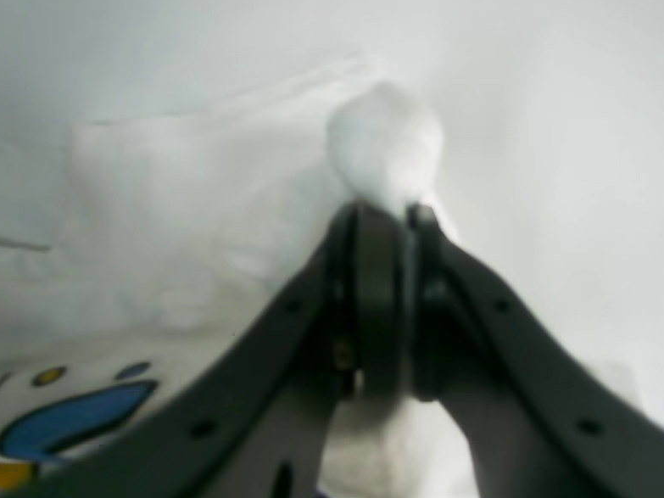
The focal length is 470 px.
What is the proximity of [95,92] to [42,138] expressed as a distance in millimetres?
36

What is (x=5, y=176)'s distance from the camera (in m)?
0.26

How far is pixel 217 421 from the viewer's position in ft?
0.20

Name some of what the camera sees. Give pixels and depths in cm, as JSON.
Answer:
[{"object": "T-shirt", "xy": [196, 229], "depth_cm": 23.9}]

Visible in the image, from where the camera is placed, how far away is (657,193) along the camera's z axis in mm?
214

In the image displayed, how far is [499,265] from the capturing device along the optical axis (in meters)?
0.21

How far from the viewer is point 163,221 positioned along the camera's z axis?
0.793 ft

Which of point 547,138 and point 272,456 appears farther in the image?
point 547,138

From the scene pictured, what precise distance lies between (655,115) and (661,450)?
0.790ft

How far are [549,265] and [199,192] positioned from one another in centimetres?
17.6

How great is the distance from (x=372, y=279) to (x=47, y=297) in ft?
0.57

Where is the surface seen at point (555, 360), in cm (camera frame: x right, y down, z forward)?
(3.4, 1.7, 6.7)

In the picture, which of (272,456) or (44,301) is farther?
(44,301)

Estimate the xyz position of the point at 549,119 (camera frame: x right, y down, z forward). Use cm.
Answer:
(11.5, -6.9, 23.3)

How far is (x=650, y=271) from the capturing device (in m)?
0.20

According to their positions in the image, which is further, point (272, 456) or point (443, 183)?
point (443, 183)

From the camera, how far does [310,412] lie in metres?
0.08

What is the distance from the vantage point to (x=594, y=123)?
0.752 ft
